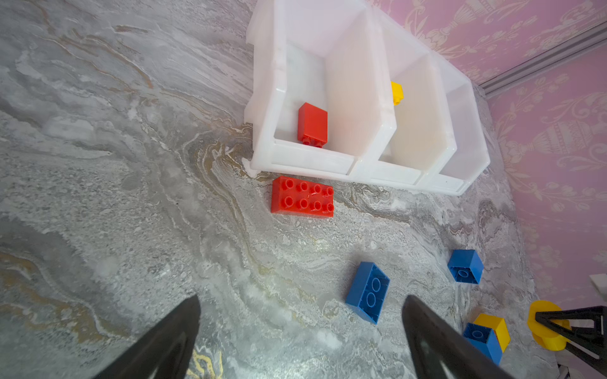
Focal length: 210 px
Prompt: Do you agree or disagree: the gripper isn't to the right of the yellow brick seen at column 490, row 321 in the wrist camera image.
Response: Agree.

Prompt: A person faces the camera. To push the yellow brick seen at column 490, row 321 toward the blue brick seen at column 365, row 297, which way should they slide it, their left or right?
Response: Right.

Prompt: A rope from the camera is just long enough to reach the yellow brick seen at column 490, row 321. Would it reach the blue brick seen at column 365, row 297 too?
Response: Yes.

Prompt: Which would a tape measure from the camera show a smaller reading for, the blue brick seen at column 365, row 297 or the yellow brick seen at column 490, row 321?
Response: The blue brick.

